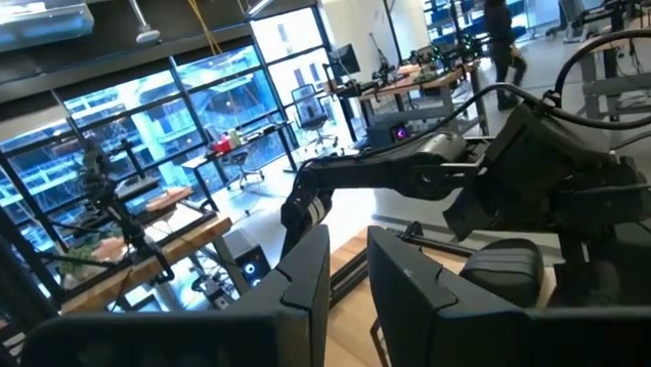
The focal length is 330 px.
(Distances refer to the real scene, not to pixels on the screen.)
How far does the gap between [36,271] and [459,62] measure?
13.342ft

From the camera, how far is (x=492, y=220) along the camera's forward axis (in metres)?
0.33

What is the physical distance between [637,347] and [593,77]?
3.29m

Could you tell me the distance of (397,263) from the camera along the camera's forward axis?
7.7 centimetres

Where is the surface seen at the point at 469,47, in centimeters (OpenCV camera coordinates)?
(167.9, -158.3, 387.6)

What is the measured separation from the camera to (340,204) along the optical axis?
3.48 meters

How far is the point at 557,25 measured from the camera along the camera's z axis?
471.0 cm

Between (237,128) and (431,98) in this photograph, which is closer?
(431,98)

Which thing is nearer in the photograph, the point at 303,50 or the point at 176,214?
the point at 176,214

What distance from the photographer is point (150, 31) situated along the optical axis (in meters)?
4.59

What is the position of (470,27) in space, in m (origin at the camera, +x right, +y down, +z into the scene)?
(1.738, -1.873, 3.978)

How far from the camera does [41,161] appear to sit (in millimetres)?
4322

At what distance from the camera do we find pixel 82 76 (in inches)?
174.78

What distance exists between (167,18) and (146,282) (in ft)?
14.65

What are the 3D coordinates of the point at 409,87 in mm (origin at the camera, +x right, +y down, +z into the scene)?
(934, -1059, 3692)

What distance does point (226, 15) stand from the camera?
513.5 centimetres

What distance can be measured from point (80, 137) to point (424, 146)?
5.42 m

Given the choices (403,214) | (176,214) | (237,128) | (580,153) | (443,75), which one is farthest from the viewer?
(237,128)

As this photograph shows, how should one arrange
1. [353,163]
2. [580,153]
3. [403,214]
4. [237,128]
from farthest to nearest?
[237,128] > [403,214] > [353,163] > [580,153]

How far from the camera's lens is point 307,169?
0.50 metres

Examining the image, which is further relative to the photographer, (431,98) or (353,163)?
(431,98)

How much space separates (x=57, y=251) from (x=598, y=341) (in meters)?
2.58

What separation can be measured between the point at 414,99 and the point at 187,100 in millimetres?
3345
